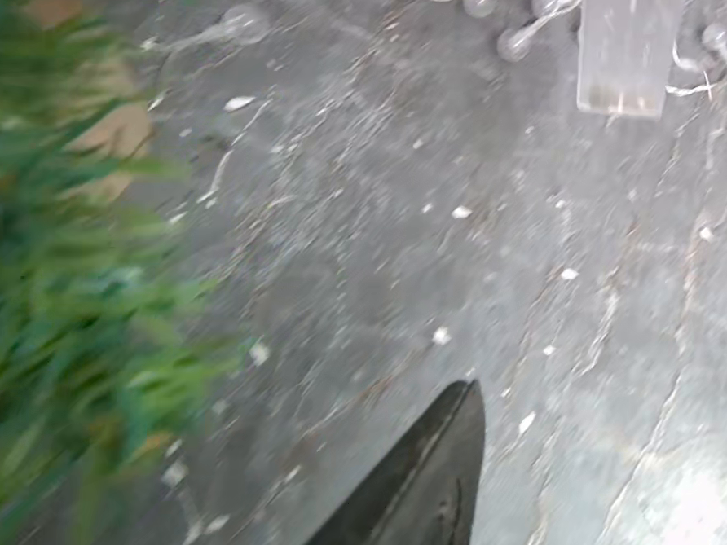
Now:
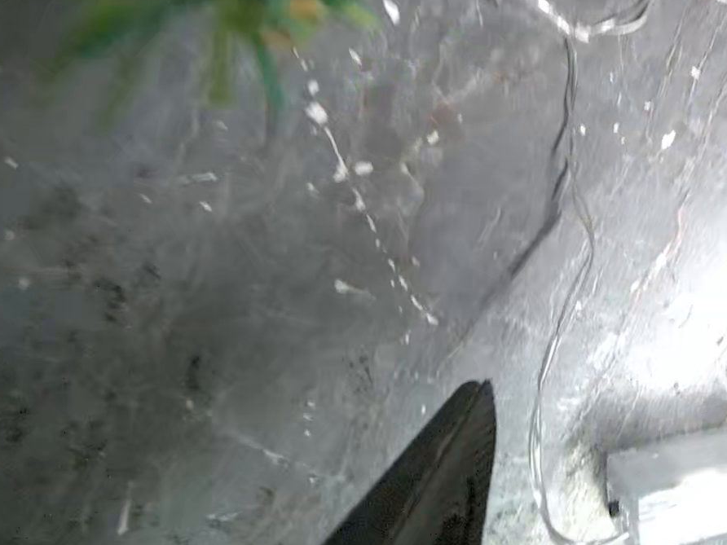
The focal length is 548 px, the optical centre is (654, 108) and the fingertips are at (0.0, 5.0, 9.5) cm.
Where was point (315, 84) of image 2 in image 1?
[175, 445]
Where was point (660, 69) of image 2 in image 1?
[516, 354]
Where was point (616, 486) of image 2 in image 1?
out of view
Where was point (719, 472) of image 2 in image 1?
out of view
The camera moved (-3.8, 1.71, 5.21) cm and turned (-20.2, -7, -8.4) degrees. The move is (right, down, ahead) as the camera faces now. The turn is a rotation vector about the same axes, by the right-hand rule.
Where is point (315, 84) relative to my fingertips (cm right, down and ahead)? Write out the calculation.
Match in image 1: (175, 445)
Lens distortion: small, but non-square pixels can throw off triangulation
Estimated depth ≈ 16.5 cm
Right of the camera = (x - centre x) · depth / focal length = (315 - 654) · 16.5 / 548 = -10.2 cm
Down from the camera = (y - centre y) · depth / focal length = (84 - 108) · 16.5 / 548 = -0.7 cm
From the fingertips = (right, down, depth) - fingertips = (-10.2, -0.7, 16.5) - (0.0, 5.0, 9.5) = (-10.2, -5.7, 7.0) cm
Would closing now pinch that exact spot? no
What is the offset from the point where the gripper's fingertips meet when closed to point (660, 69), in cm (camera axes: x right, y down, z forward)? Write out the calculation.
Match in image 1: (516, 354)
Lens distortion: small
With the camera's turn undone = (516, 354) rotated by (20.2, 7, 8.4) degrees = (576, 128)
Parallax in x = 576 - 660 = -84 px
Pixels from centre = 576 - 654 = -78 px
Depth = (focal length · move right - pixels from centre · move ahead) / parallax = (548 · (-3.8) - (-78) · 5.21) / (-84) = (-2082.4 - (-406.38)) / (-84) = -1676.02 / (-84) = 20.0 cm
Right of the camera = (x - centre x) · depth / focal length = (660 - 654) · 20.0 / 548 = 0.2 cm
Down from the camera = (y - centre y) · depth / focal length = (69 - 108) · 20.0 / 548 = -1.4 cm
From the fingertips = (right, down, depth) - fingertips = (0.2, -1.4, 20.0) - (0.0, 5.0, 9.5) = (0.2, -6.4, 10.5) cm
Would closing now pinch that exact spot? no
